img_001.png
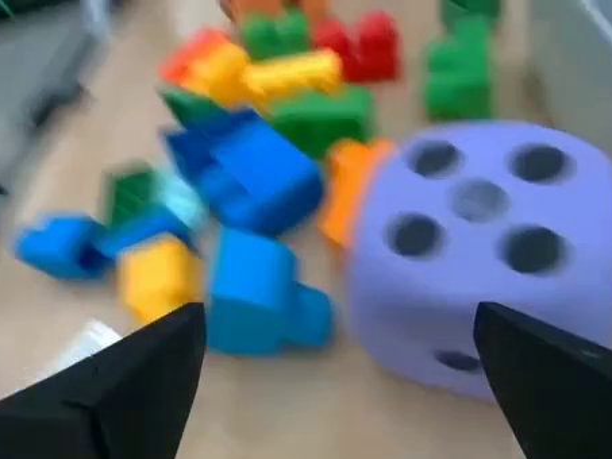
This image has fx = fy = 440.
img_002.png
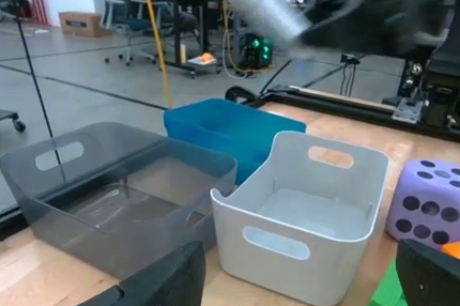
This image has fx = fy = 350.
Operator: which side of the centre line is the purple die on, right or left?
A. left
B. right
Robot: B
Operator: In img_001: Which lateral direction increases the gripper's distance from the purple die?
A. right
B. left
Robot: B
